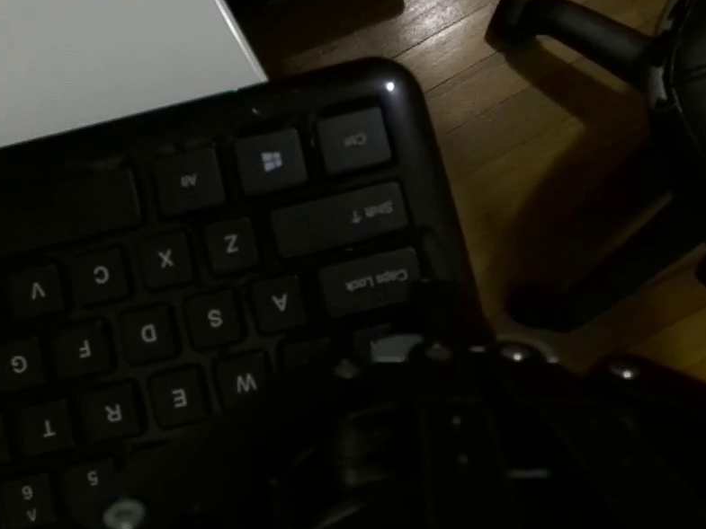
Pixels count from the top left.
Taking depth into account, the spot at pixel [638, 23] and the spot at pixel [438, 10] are 28.0 cm apart.
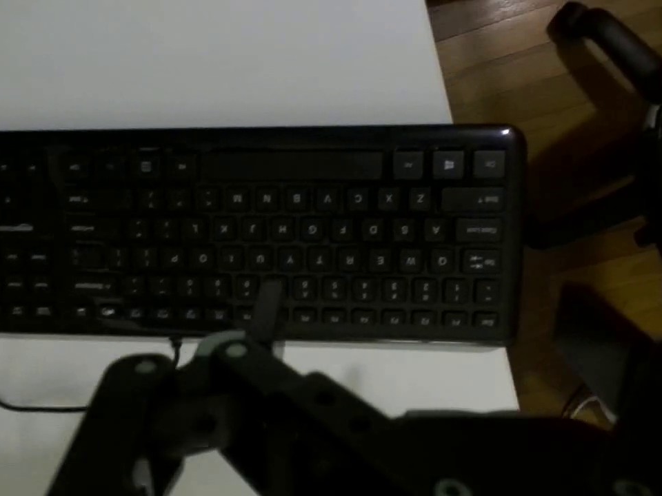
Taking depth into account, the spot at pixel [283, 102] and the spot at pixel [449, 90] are 77.6 cm apart.
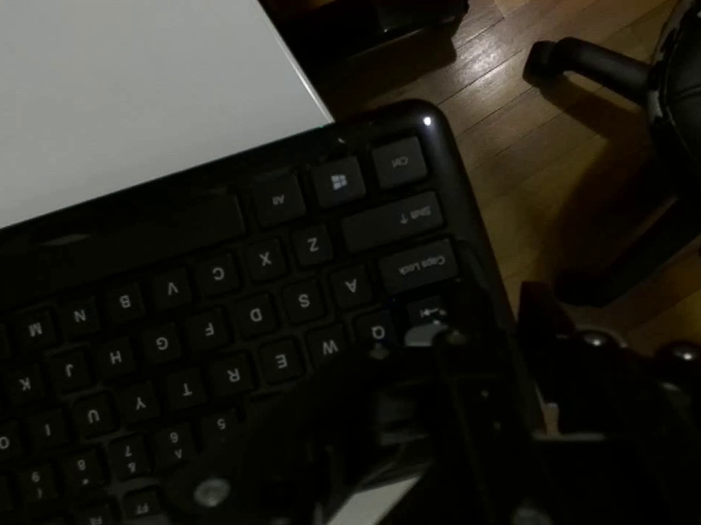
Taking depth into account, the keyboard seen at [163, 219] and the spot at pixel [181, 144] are 3.6 cm apart.
